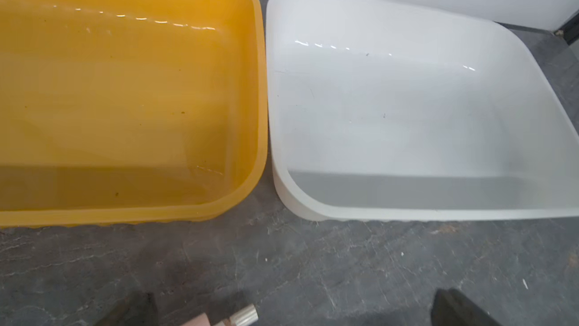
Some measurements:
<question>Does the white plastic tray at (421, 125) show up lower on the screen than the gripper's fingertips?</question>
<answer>No</answer>
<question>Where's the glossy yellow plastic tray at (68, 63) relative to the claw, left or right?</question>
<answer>Left</answer>
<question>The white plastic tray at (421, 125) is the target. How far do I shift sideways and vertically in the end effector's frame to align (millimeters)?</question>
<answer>164 millimeters right / 76 millimeters down</answer>
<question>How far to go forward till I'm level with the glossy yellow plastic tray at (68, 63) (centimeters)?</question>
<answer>23.1 centimeters</answer>
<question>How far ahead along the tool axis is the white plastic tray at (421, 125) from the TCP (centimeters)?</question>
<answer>28.0 centimeters</answer>
